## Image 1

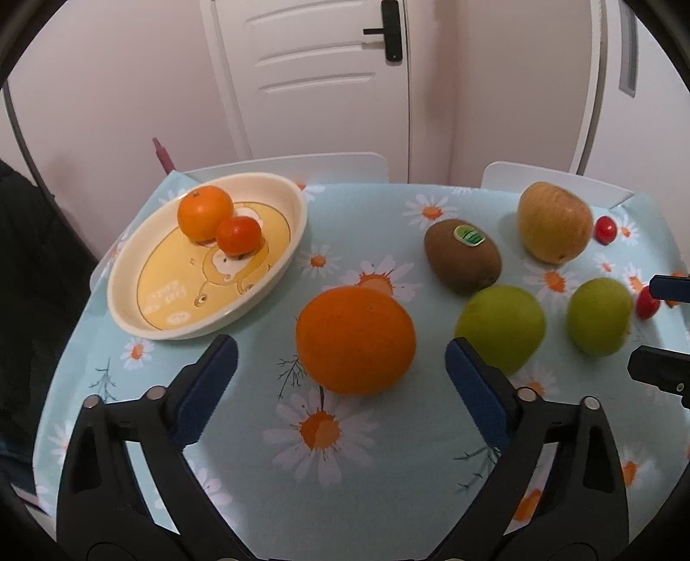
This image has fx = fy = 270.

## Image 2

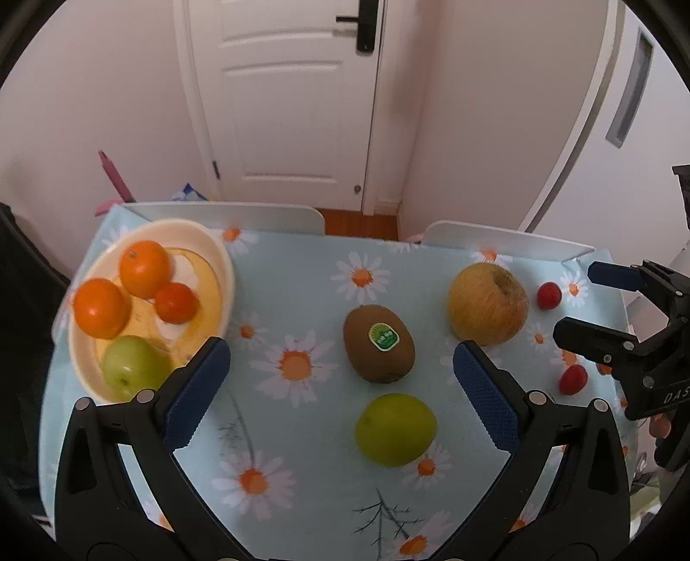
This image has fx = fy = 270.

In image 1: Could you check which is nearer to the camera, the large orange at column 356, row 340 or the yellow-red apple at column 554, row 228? I'd say the large orange.
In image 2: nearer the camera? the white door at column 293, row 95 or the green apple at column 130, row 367 That's the green apple.
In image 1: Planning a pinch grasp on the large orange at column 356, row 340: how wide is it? Somewhere near 5.7cm.
